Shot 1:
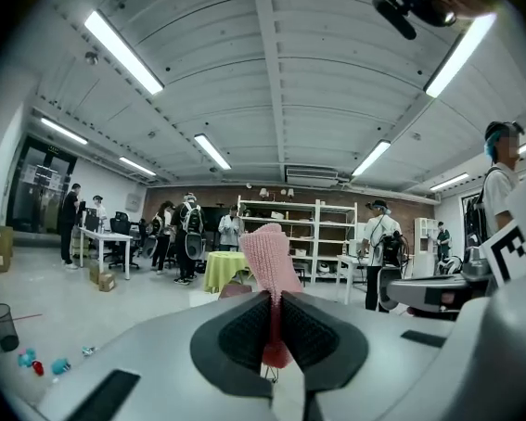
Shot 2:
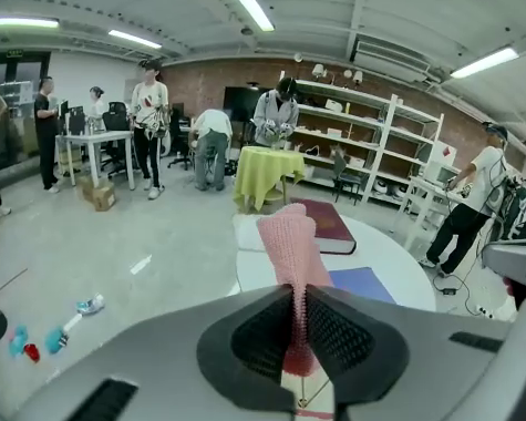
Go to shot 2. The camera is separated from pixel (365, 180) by 270 cm.
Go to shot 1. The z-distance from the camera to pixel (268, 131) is 239 cm.
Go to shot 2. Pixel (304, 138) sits 295 cm from the camera.
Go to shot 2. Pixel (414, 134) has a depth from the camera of 186 cm.
